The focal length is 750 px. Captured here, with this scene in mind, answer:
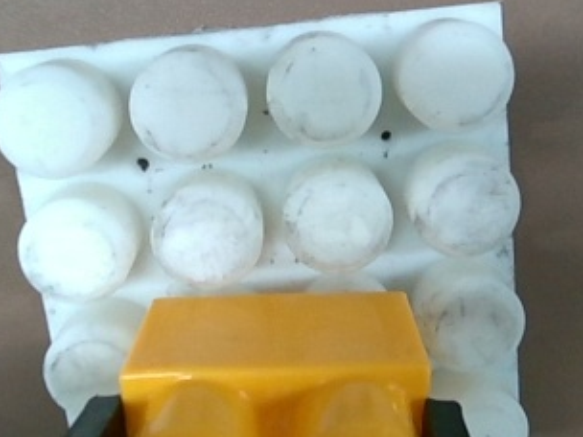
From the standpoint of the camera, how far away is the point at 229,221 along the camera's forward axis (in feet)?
0.60

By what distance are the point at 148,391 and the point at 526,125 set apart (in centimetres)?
12.0

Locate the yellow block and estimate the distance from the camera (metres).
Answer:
[275, 345], 0.158 metres

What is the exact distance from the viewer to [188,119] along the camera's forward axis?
173 mm

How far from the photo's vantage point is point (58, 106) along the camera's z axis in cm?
17.3

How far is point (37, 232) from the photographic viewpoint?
182 millimetres

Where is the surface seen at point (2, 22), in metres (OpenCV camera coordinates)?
(-0.073, -0.050, 0.186)

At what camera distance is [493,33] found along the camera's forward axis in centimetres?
17.2

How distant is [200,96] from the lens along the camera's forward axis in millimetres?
172

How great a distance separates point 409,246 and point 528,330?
1.96 inches

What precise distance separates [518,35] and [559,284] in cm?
7.3

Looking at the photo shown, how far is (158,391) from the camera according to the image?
0.15 m

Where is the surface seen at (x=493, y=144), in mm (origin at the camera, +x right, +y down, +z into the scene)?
(53, -19, 192)

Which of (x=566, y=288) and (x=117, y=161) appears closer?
(x=117, y=161)

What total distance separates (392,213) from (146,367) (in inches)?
2.93

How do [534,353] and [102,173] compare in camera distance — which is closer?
[102,173]

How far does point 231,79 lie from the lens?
0.17 m

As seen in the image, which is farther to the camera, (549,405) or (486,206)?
(549,405)
